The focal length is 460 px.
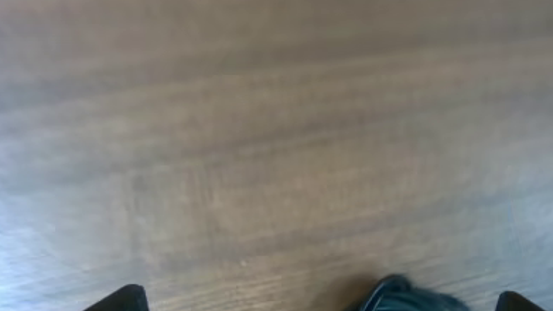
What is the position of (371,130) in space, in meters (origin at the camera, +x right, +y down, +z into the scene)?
(0.054, -0.014, 0.255)

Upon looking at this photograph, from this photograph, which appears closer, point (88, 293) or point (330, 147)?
point (88, 293)

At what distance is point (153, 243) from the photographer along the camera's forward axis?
0.230m

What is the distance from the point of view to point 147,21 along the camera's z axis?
0.255 meters

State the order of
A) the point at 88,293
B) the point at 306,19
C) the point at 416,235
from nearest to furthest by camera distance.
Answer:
the point at 88,293
the point at 416,235
the point at 306,19

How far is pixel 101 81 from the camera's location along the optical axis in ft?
0.804

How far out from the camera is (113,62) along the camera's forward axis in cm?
24.8

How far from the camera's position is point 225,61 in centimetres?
25.5

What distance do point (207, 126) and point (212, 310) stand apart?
92mm

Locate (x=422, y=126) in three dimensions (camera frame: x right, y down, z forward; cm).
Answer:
(8.5, -1.7, 25.9)

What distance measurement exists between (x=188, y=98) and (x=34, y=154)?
0.077m

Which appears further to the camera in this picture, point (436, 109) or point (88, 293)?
point (436, 109)

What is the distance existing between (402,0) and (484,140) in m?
0.100

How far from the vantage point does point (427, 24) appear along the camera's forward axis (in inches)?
10.81

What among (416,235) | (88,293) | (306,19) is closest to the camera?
(88,293)

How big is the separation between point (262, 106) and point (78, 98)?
0.092 meters

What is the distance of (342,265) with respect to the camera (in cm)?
23.6

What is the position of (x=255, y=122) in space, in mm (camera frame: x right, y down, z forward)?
(-11, -18, 249)

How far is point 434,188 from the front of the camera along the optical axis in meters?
0.251

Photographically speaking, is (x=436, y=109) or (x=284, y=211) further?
(x=436, y=109)

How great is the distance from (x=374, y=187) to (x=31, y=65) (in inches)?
7.33

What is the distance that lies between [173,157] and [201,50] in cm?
6.1

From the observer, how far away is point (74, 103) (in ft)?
0.791
